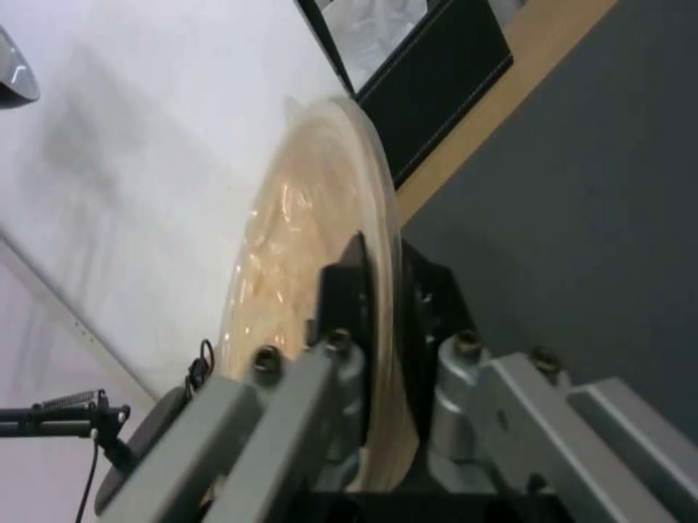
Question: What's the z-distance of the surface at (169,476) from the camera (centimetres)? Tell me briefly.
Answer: 6.4 centimetres from the camera.

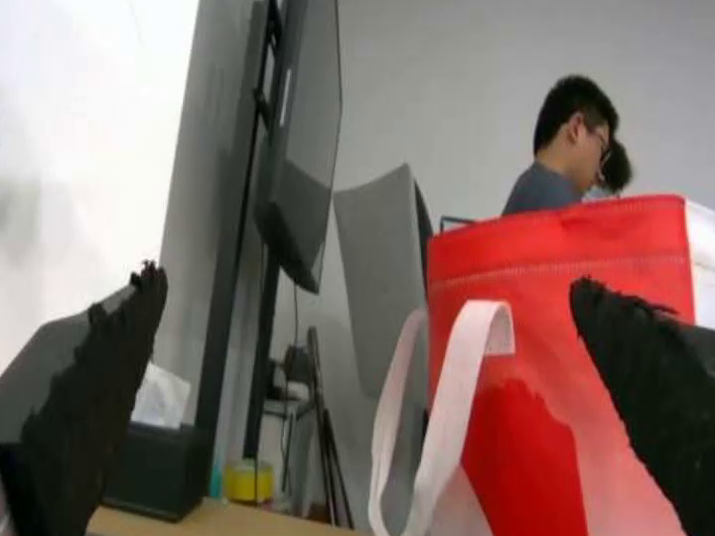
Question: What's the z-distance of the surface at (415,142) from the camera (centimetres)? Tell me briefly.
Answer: 316.3 centimetres from the camera.

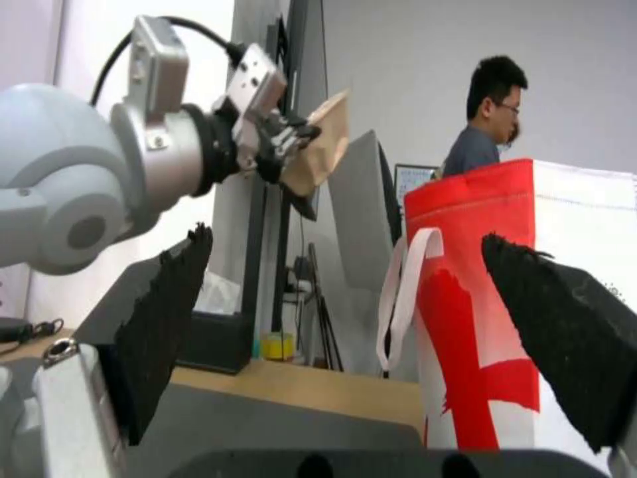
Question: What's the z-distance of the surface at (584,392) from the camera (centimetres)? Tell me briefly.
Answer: 8.0 centimetres from the camera.

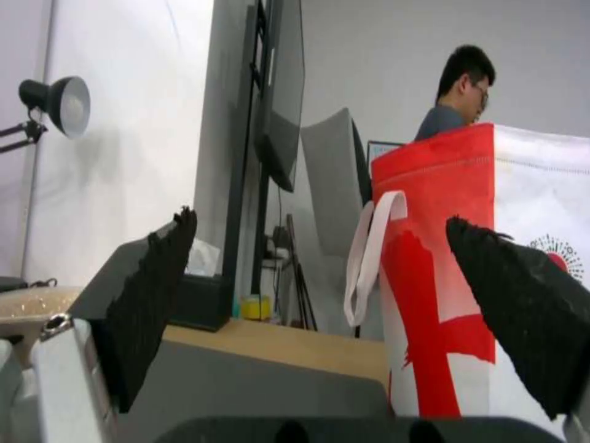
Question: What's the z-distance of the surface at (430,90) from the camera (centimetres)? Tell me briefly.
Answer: 291.4 centimetres from the camera.

